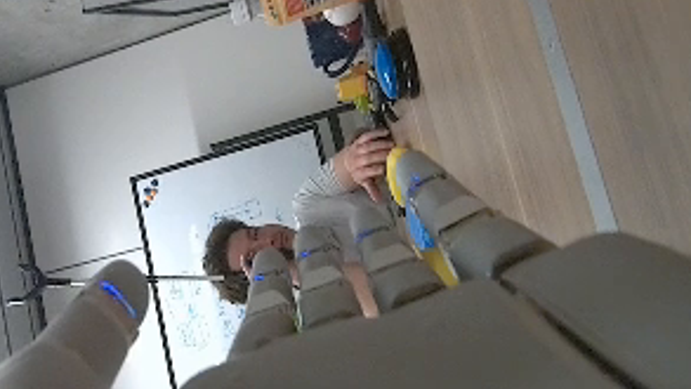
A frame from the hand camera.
[INFO] viewer distance to the spot at (170,111): 231 centimetres
[INFO] viewer distance to the spot at (211,123): 231 centimetres
[INFO] viewer distance to the spot at (15,133): 226 centimetres
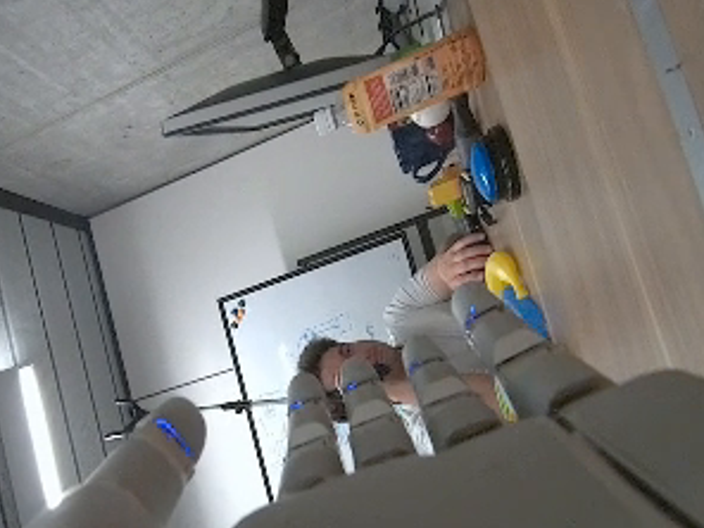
[INFO] viewer distance to the spot at (115,48): 153 centimetres
[INFO] viewer distance to the spot at (115,269): 246 centimetres
[INFO] viewer distance to the spot at (631,70): 29 centimetres
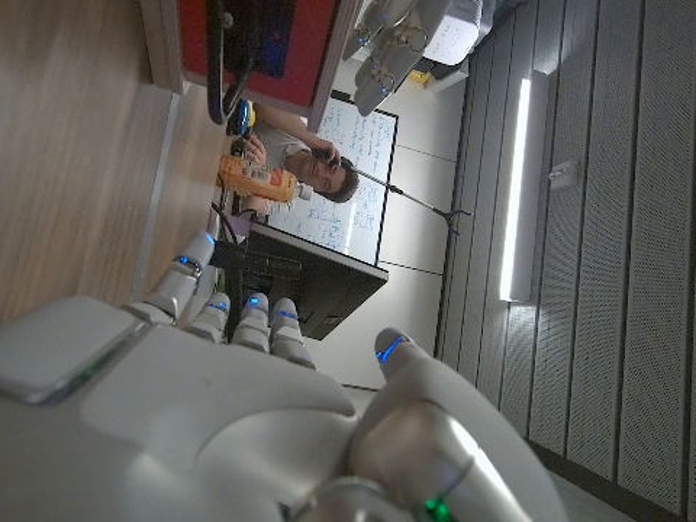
[INFO] viewer distance to the spot at (695,431): 115 centimetres
[INFO] viewer distance to the spot at (640,38): 156 centimetres
[INFO] viewer distance to the spot at (453,151): 278 centimetres
